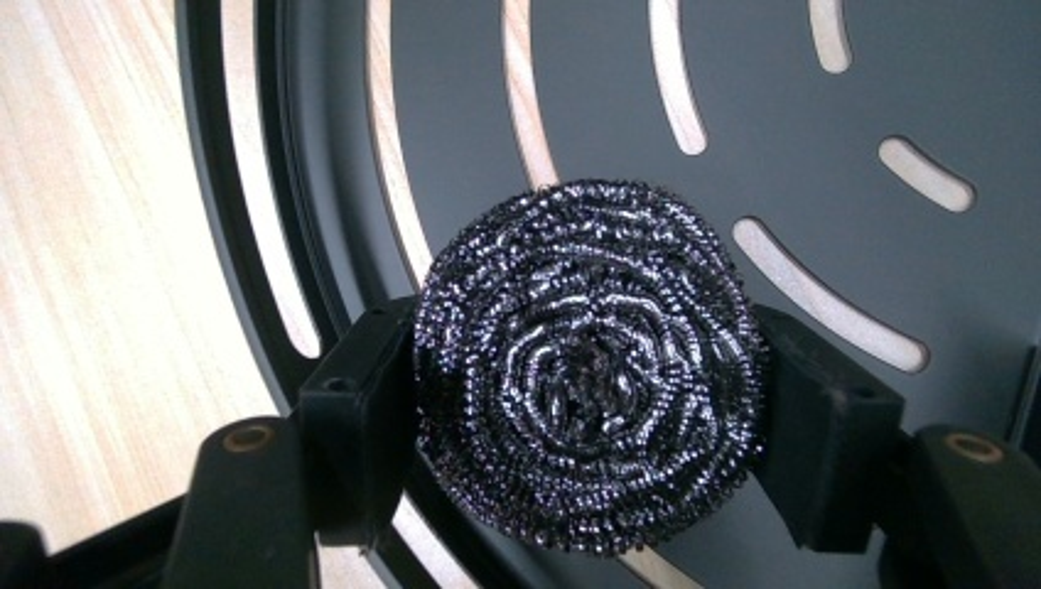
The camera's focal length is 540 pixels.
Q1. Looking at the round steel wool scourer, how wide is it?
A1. About 44 mm

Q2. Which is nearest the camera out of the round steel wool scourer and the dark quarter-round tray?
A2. The round steel wool scourer

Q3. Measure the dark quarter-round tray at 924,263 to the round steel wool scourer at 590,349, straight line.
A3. About 114 mm

